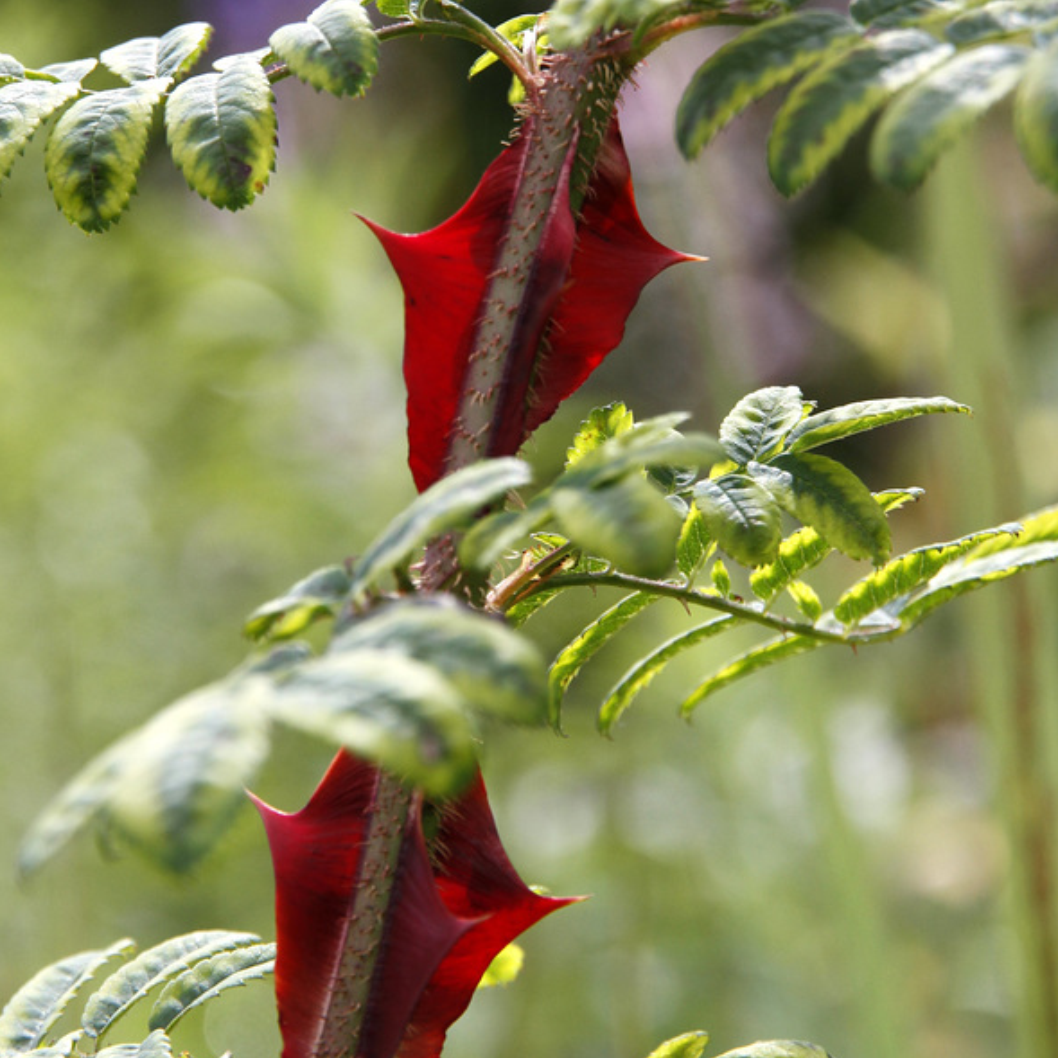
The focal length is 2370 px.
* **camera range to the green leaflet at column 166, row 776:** 8.8cm
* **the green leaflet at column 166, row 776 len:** 1.3cm
